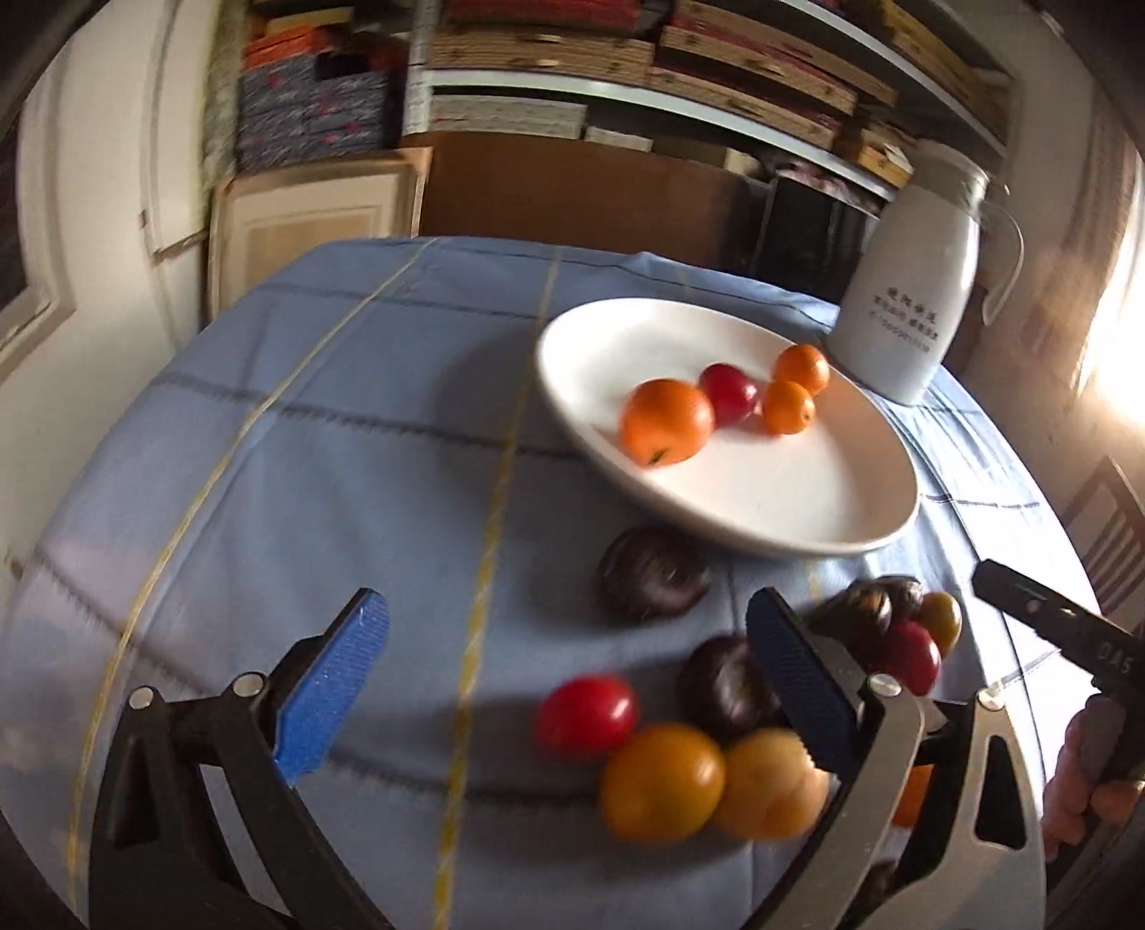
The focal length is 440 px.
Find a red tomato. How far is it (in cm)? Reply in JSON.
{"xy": [590, 715], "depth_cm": 11.5}
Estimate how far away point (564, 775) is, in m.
0.12
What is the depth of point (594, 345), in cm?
28.9
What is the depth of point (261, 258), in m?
0.87
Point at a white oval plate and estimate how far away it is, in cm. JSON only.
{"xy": [836, 488], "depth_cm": 24.1}
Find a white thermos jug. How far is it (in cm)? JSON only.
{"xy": [908, 292], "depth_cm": 31.5}
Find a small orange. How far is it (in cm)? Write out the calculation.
Position in the image: (665, 418)
Endpoints: (620, 426), (714, 416)
Size in the image = √((714 - 620)² + (426 - 416)²) = 95 px
Real size ≈ 4.5 cm
Distance from the camera = focal length · real size / size in the image = 440 · 4.5 / 95 = 20.8 cm
